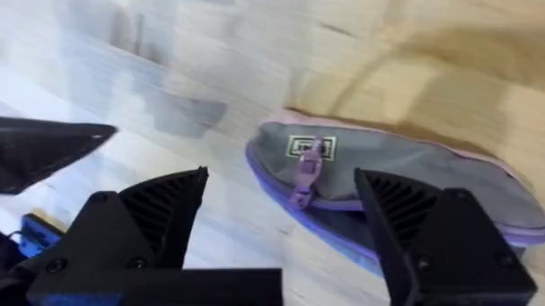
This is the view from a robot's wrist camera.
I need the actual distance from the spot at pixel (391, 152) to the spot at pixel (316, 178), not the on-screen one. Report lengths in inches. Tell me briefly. Just about 2.4 inches.
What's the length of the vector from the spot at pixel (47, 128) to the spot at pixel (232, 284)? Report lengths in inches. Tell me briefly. Best guess: 7.2 inches.
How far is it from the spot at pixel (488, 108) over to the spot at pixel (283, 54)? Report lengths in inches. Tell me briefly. It comes to 7.1 inches.
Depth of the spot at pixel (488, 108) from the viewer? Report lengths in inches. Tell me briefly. Maybe 10.2 inches.
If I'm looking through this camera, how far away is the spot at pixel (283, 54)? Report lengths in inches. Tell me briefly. Approximately 12.3 inches.
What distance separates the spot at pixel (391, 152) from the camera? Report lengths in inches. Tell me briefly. 9.7 inches or so.
